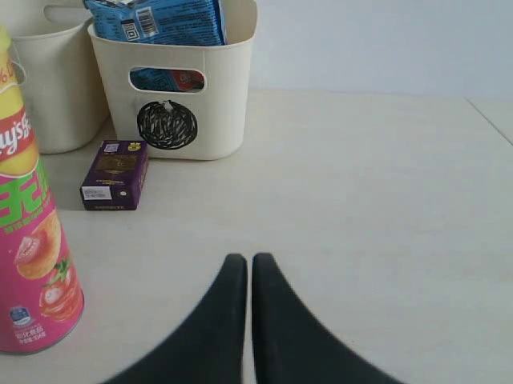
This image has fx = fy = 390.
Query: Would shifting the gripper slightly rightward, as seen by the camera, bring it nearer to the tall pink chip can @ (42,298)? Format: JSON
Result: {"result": "no"}
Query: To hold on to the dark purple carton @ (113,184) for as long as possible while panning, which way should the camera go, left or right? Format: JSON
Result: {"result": "left"}
